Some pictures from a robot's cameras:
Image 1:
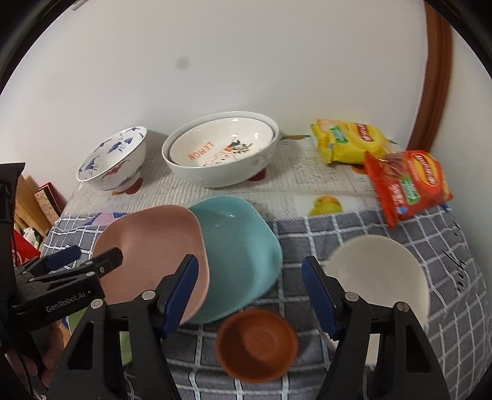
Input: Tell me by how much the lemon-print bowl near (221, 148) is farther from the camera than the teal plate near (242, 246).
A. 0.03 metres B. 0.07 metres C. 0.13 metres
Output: C
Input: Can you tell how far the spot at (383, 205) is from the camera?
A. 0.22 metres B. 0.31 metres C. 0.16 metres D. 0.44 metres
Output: A
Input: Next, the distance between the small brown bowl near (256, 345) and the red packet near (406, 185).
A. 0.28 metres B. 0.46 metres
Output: A
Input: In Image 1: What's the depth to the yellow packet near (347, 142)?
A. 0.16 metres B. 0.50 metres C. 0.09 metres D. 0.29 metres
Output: D
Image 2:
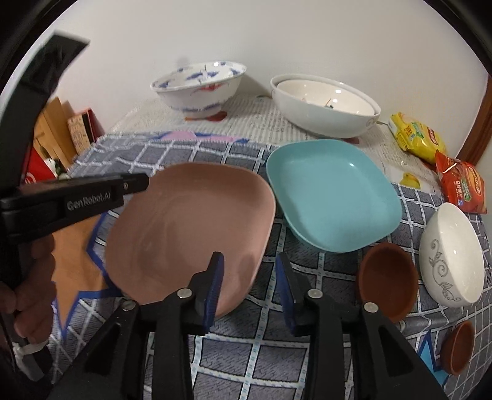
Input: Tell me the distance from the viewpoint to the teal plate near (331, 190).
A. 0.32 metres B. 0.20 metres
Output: B
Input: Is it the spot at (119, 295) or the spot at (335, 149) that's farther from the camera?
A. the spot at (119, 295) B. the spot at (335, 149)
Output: B
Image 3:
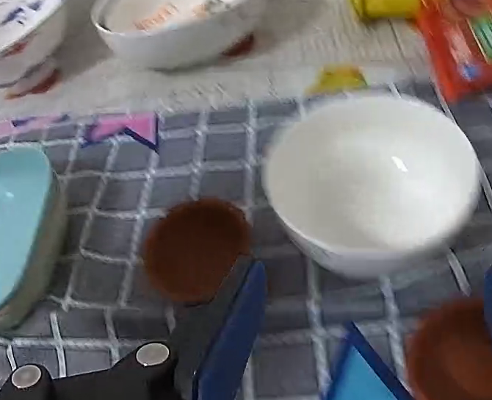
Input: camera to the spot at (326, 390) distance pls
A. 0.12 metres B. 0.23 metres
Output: B
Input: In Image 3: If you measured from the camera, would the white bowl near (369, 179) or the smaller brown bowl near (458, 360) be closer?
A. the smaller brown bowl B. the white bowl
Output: A
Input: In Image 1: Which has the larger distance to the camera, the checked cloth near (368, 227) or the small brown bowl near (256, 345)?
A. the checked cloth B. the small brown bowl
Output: A
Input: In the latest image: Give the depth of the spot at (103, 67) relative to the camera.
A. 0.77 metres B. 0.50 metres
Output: B
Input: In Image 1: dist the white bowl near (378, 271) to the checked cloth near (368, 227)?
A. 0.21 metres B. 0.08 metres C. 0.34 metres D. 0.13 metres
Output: B
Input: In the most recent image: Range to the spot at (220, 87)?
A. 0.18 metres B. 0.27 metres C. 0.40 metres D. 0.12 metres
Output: C
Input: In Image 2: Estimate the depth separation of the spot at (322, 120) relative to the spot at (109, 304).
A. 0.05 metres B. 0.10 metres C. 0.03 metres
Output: B
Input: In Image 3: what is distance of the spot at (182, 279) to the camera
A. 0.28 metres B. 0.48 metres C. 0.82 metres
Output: A
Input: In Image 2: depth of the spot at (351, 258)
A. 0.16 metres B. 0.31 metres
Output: A
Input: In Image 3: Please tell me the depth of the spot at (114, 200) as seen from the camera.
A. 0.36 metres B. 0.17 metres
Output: A
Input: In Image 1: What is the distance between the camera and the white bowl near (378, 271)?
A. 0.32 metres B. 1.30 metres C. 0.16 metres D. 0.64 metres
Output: C
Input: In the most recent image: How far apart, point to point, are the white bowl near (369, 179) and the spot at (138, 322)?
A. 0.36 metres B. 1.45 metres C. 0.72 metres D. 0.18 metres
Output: D
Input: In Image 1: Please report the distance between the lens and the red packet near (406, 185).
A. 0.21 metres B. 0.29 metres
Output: A
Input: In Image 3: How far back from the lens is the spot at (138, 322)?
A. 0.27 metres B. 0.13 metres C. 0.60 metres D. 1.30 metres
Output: A
